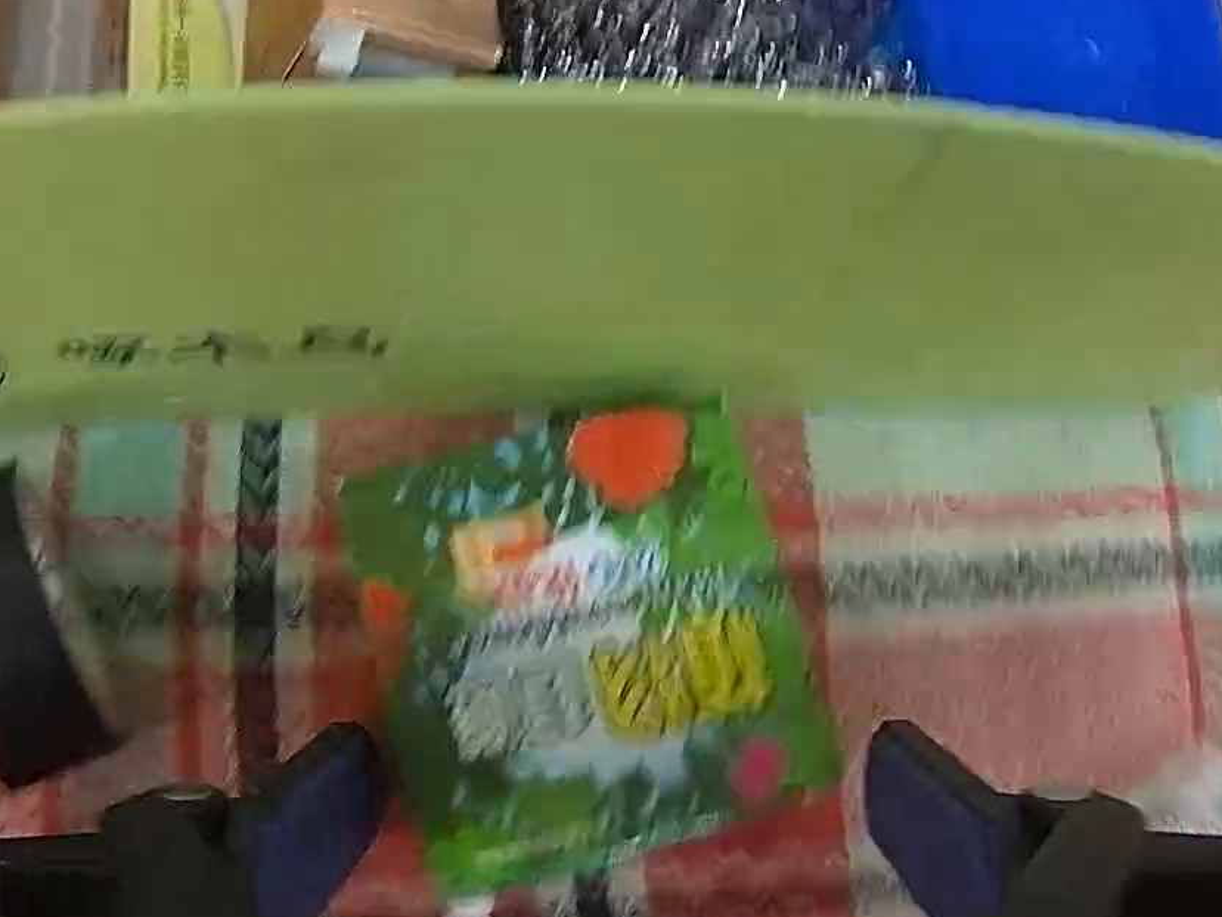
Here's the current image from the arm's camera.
How wide is the green packet, for grasping purposes? Use mm. Reply in plain English.
I'd say 59mm.

Which one's nearer, the green packet or the light green box? Reply in plain English.
The light green box is closer.

